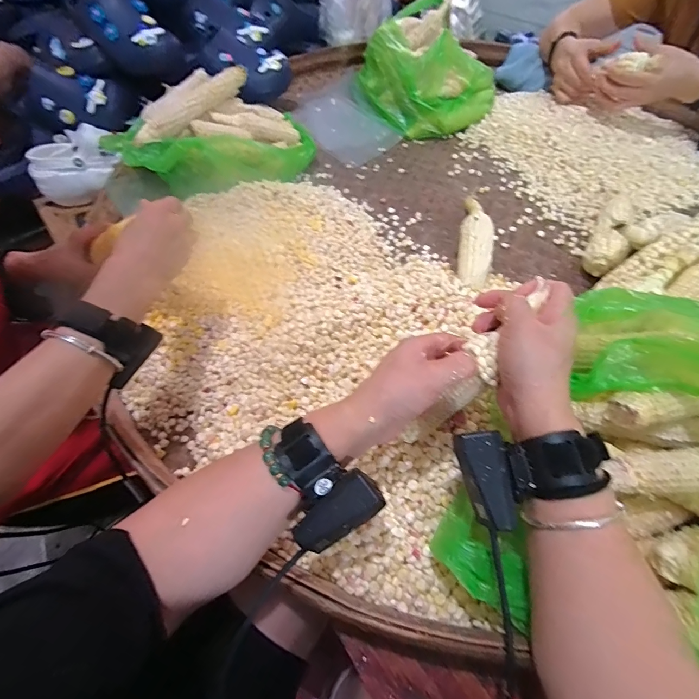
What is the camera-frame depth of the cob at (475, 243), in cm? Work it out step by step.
Edge pixels: (479, 202), (471, 288)
True size parallel to the image plane ≈ 13.0 cm
Size in the image = √((479 - 471)² + (288 - 202)²) = 86 px
Focal length ≈ 370 px
Depth = focal length · true size / size in the image = 370 · 13.0 / 86 = 55.9 cm
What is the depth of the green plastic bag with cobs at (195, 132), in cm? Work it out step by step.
Edge pixels: (106, 188), (315, 145)
True size parallel to the image plane ≈ 40.7 cm
Size in the image = √((315 - 106)² + (188 - 145)²) = 213 px
Depth = focal length · true size / size in the image = 370 · 40.7 / 213 = 70.7 cm
